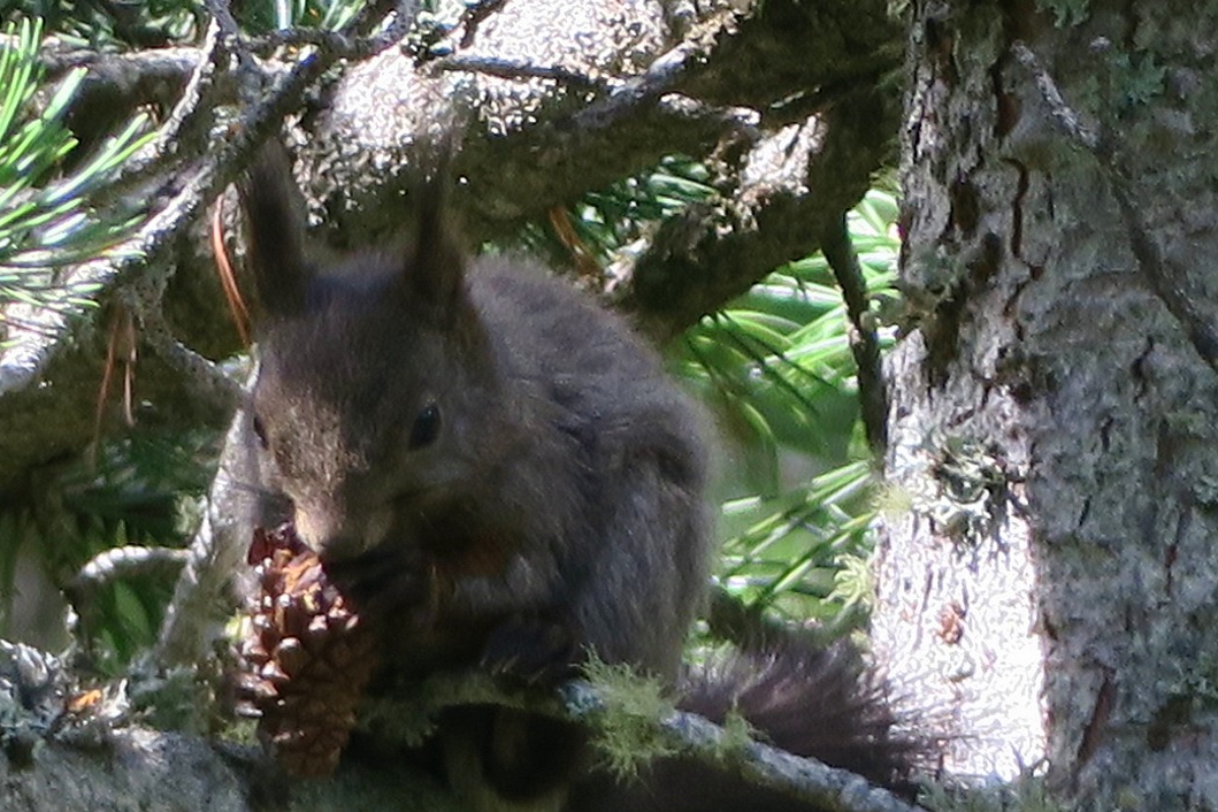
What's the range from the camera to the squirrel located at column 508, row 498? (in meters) 0.742 meters
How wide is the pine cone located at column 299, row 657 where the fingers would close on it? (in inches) 1.3 inches
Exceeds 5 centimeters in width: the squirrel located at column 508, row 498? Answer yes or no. yes
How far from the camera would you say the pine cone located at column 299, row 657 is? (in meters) 0.678 meters
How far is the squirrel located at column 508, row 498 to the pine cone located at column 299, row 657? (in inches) 3.5 inches
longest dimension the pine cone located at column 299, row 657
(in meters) 0.058 meters
